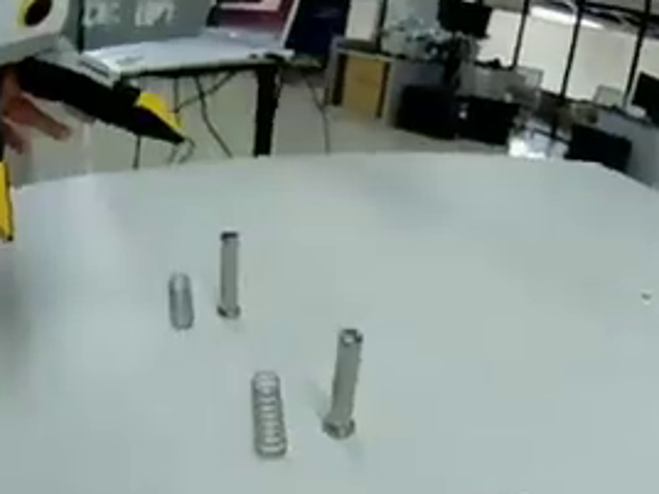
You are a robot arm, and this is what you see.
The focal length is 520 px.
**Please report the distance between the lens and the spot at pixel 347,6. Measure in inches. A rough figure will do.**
215 in

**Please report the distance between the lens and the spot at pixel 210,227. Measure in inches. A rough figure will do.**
19 in

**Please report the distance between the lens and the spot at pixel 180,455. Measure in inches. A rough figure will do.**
9 in

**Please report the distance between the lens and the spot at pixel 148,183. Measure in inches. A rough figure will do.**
24 in

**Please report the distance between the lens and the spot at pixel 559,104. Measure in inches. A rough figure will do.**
206 in

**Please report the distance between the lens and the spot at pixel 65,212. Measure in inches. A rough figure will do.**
20 in

